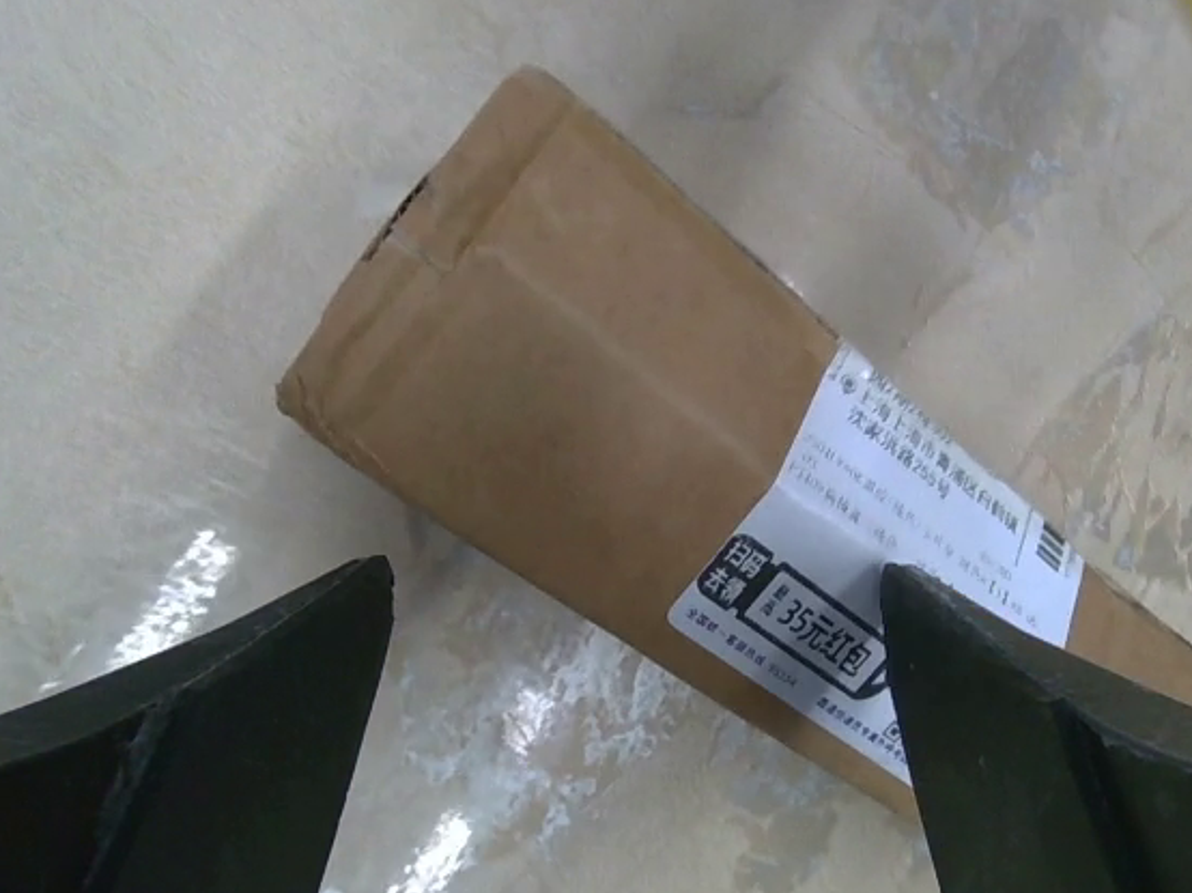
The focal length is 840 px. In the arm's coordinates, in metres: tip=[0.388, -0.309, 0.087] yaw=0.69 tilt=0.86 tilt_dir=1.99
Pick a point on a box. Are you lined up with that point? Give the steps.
Box: at (551, 353)
Going straight down, the gripper lands at: (632, 579)
Error right in the image ~ -0.016 m
Error up in the image ~ 0.038 m
Image right, in the arm's axes = (cos(yaw), sin(yaw)) = (cos(0.69), sin(0.69)) = (0.771, 0.637)
Image up, in the arm's axes = (-sin(yaw), cos(yaw)) = (-0.637, 0.771)
Move = error right * image right + error up * image up = -0.016 * (0.771, 0.637) + 0.038 * (-0.637, 0.771) = (-0.037, 0.019) m
Target = tip + move = (0.388, -0.309) + (-0.037, 0.019) = (0.351, -0.290) m
Distance to move = sqrt((-0.037)**2 + 0.019**2) = 0.042 m
Lined up (within 0.02 m)? 0.042 >= 0.02, so no
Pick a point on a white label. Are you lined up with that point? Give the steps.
White label: at (872, 489)
Going straight down, the gripper lands at: (632, 579)
Error right in the image ~ 0.043 m
Error up in the image ~ 0.015 m
Image right, in the arm's axes = (cos(yaw), sin(yaw)) = (cos(0.69), sin(0.69)) = (0.771, 0.637)
Image up, in the arm's axes = (-sin(yaw), cos(yaw)) = (-0.637, 0.771)
Move = error right * image right + error up * image up = 0.043 * (0.771, 0.637) + 0.015 * (-0.637, 0.771) = (0.024, 0.039) m
Target = tip + move = (0.388, -0.309) + (0.024, 0.039) = (0.412, -0.270) m
Distance to move = sqrt(0.024**2 + 0.039**2) = 0.046 m
Lined up (within 0.02 m)? 0.046 >= 0.02, so no
